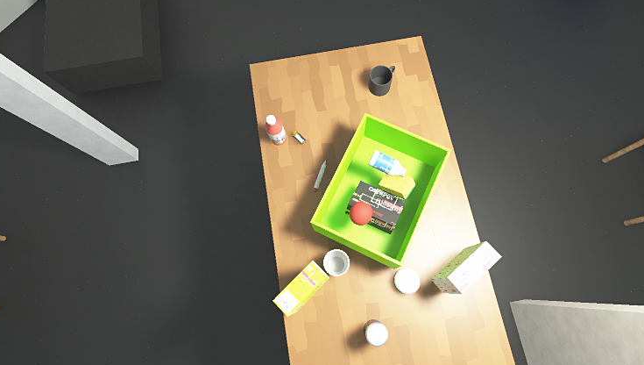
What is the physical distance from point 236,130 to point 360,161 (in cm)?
123.5

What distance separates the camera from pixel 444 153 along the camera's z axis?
1.21 m

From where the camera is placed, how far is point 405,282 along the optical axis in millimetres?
1220

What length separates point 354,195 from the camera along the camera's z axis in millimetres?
1257

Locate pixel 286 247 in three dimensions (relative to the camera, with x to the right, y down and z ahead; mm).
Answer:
(-118, 222, 1304)

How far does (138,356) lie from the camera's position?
205.1 centimetres

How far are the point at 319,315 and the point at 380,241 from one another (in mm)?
315

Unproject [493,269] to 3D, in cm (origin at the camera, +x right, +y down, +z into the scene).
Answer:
(95.4, 48.3, 207.4)

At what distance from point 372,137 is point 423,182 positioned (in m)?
0.24

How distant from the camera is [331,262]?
50.34 inches

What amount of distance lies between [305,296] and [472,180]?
1.53 metres

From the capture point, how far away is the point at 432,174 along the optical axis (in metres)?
1.34

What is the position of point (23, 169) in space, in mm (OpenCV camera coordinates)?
(-1807, -78, 2375)

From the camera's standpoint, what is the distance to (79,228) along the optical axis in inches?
88.86

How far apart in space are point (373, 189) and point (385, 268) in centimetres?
26.7

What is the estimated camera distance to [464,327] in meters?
1.21

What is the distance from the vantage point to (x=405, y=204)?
1.32 metres

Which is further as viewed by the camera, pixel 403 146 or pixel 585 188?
pixel 585 188

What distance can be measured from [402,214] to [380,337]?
414mm
